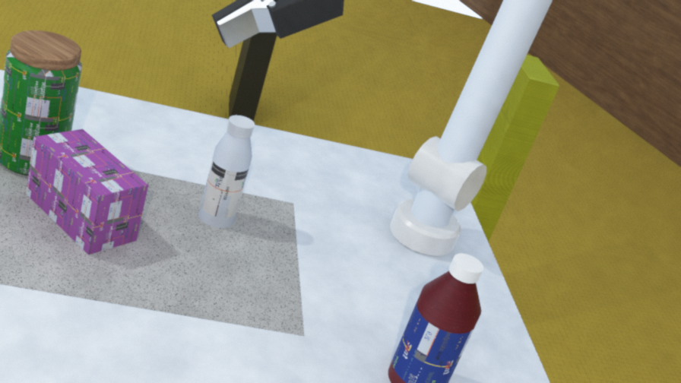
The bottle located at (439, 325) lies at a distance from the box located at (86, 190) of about 0.385 meters.
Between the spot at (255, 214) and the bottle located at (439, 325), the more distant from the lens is the spot at (255, 214).
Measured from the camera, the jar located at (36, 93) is 0.949 meters away.
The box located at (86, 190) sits 0.892 meters from the camera.
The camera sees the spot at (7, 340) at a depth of 0.778 meters.
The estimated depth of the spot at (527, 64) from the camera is 2.155 meters.
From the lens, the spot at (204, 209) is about 1.024 meters away.
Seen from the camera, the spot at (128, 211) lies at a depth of 0.924 meters.
